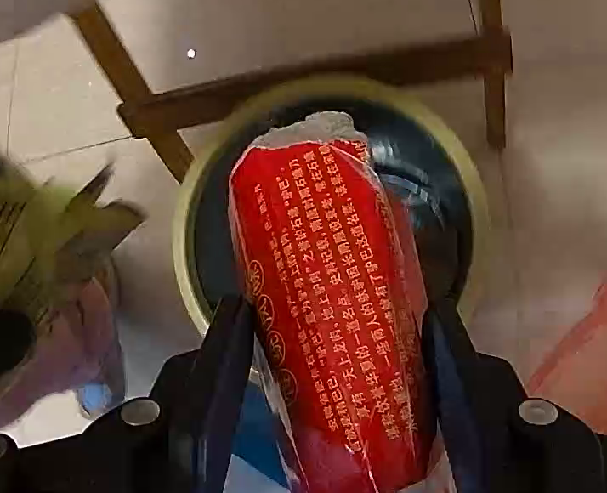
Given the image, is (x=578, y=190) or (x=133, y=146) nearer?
(x=578, y=190)

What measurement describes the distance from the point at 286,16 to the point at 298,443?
0.765 metres

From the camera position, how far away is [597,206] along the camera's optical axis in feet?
1.972

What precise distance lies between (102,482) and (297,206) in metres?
0.069

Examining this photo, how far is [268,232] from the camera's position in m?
0.113

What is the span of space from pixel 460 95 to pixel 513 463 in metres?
0.654

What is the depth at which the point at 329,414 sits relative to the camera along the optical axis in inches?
3.79

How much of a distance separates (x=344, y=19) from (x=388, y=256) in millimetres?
715

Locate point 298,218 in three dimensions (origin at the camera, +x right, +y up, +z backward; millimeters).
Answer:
(-1, 6, -111)

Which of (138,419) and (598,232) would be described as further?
(598,232)

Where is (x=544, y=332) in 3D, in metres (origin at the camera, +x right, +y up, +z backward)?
(0.308, -0.119, -0.614)

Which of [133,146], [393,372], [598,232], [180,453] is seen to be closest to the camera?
[180,453]

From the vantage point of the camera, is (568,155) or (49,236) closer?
(49,236)

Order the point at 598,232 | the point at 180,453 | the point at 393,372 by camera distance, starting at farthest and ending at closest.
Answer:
the point at 598,232 → the point at 393,372 → the point at 180,453

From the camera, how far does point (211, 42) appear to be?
2.581 feet

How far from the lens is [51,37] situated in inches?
33.98

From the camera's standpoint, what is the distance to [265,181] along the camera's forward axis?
117mm

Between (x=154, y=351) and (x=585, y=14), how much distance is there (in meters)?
0.815

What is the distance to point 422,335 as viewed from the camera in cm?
10.9

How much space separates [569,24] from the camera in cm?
61.8

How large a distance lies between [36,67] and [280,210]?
3.179 ft

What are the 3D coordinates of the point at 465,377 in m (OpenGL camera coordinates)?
(0.029, -0.025, -0.090)

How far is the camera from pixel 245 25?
2.534 ft
